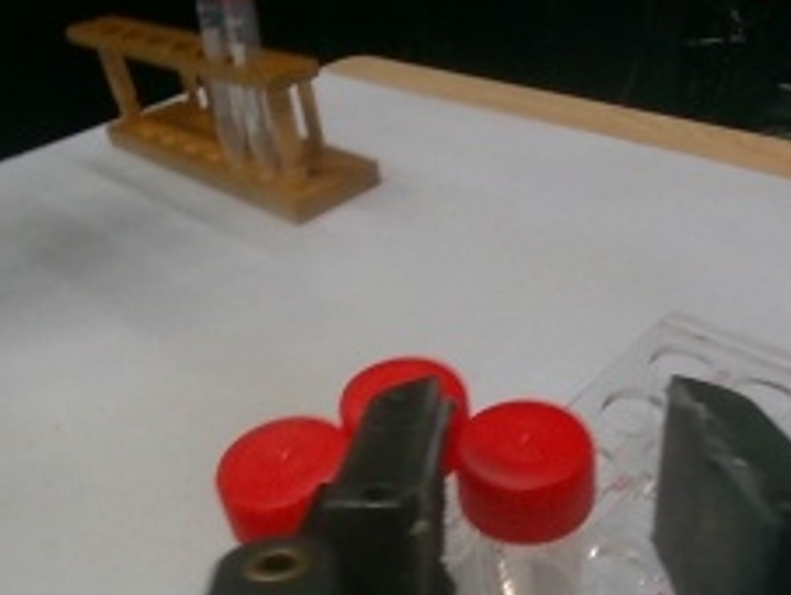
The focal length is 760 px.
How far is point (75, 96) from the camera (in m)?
1.108
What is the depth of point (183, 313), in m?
0.387
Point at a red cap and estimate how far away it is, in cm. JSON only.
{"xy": [285, 456], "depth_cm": 9.1}
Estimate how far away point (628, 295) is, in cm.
36.3
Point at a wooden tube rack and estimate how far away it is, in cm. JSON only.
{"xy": [316, 173], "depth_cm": 46.9}
